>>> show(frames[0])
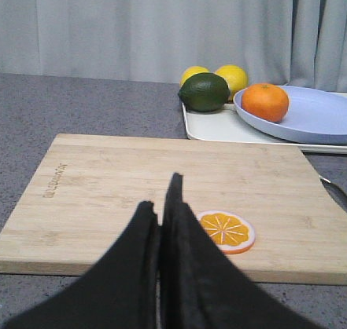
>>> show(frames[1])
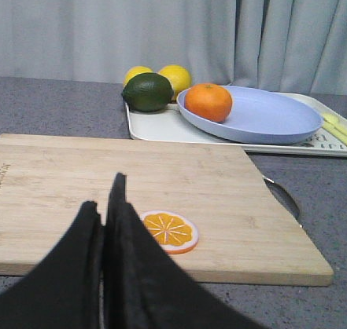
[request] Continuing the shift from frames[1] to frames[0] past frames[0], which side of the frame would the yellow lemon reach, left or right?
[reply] right
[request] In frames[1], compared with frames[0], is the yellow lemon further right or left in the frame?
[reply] left
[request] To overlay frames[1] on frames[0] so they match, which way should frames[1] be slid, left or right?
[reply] right
